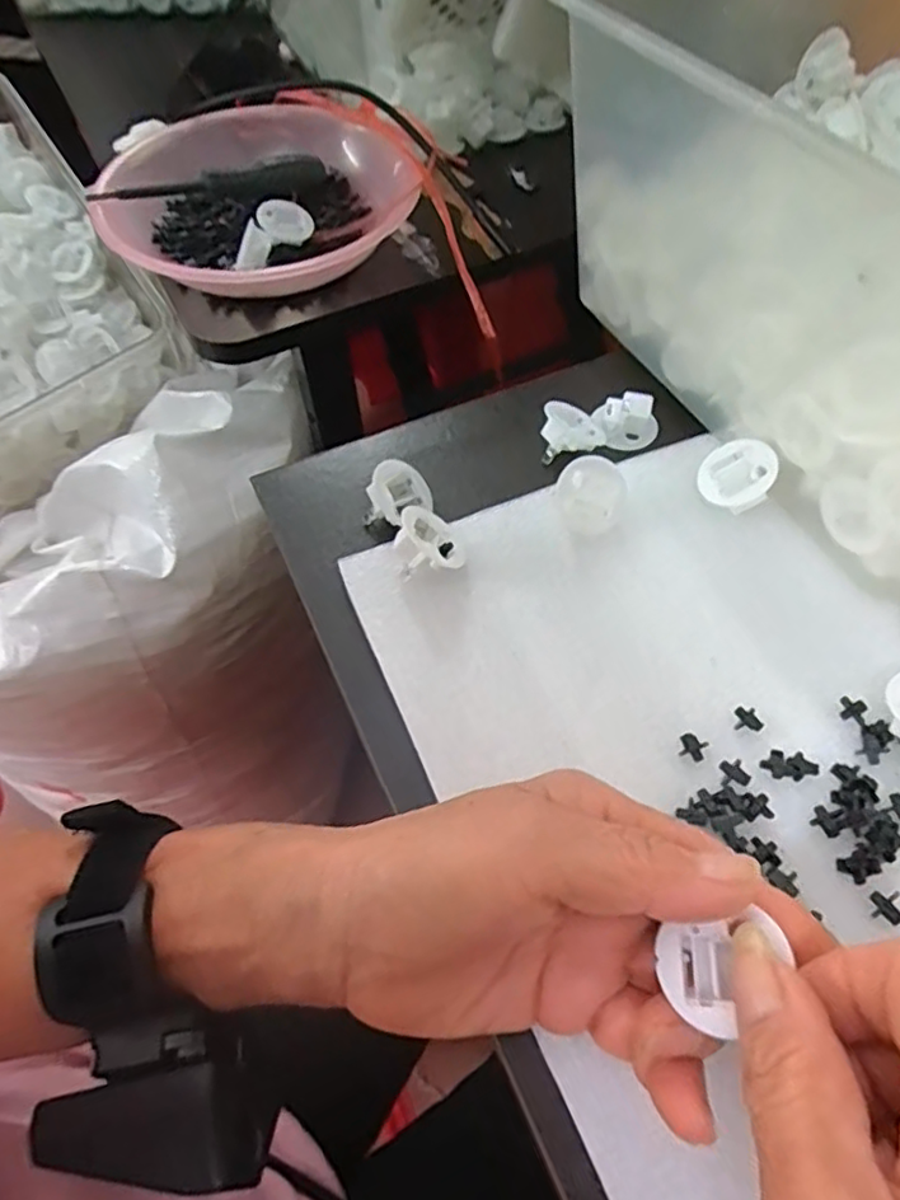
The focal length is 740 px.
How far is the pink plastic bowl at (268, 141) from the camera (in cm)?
46.6
